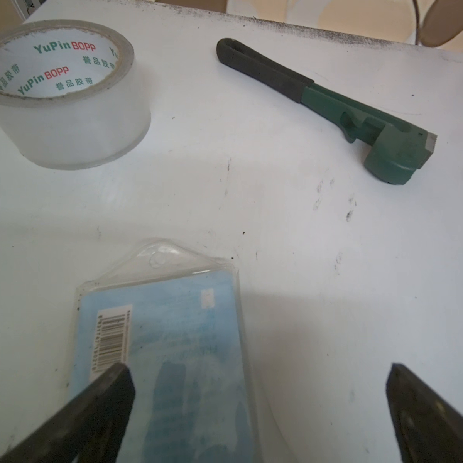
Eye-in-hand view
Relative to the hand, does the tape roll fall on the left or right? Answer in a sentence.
To line up with the tape roll, the gripper must shift left.

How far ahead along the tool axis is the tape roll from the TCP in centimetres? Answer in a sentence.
The fingertips would come level with the tape roll after a forward move of 17.0 centimetres.

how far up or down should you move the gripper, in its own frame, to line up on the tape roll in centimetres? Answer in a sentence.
The vertical component of the tape roll's offset from the gripper axis, in the wrist image, is 9.8 centimetres up.

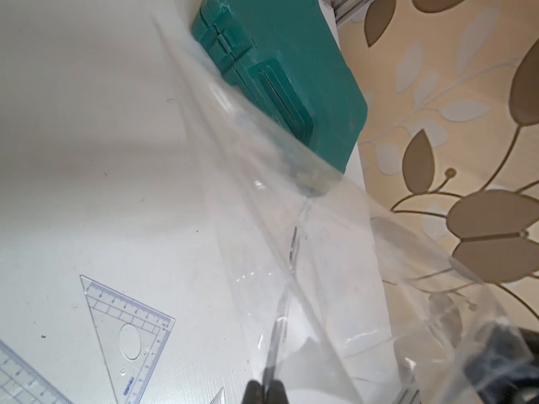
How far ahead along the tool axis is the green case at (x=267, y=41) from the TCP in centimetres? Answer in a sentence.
The fingertips would come level with the green case after a forward move of 28.5 centimetres.

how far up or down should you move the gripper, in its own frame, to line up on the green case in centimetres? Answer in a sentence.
The vertical component of the green case's offset from the gripper axis, in the wrist image, is 13.4 centimetres up.

